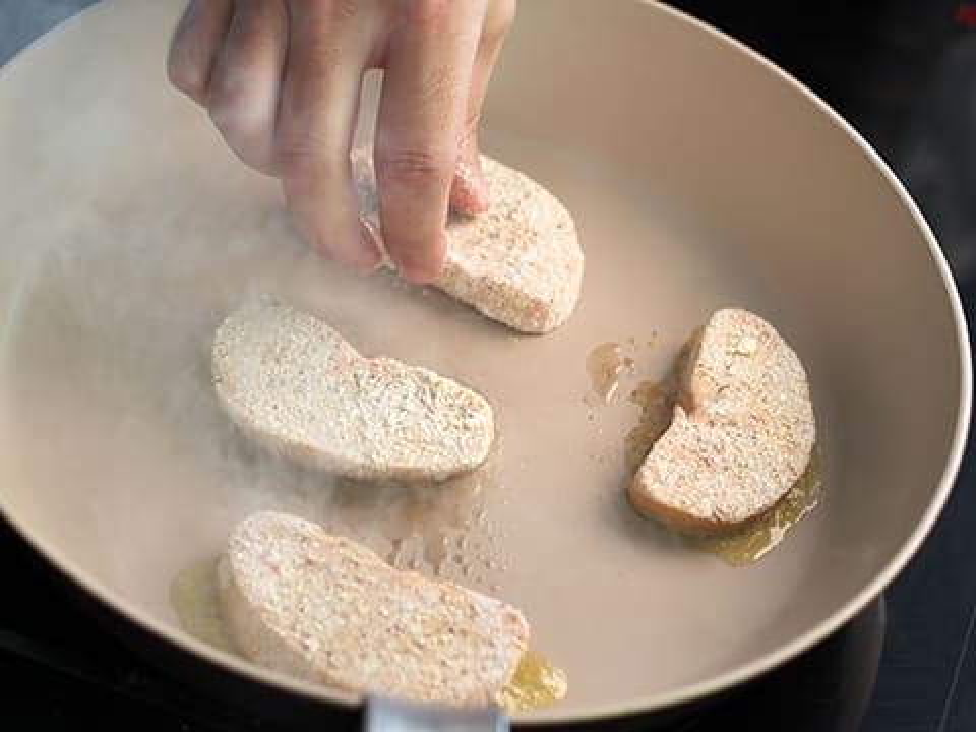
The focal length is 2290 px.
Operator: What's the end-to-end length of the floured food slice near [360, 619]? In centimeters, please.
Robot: roughly 8.0 centimetres
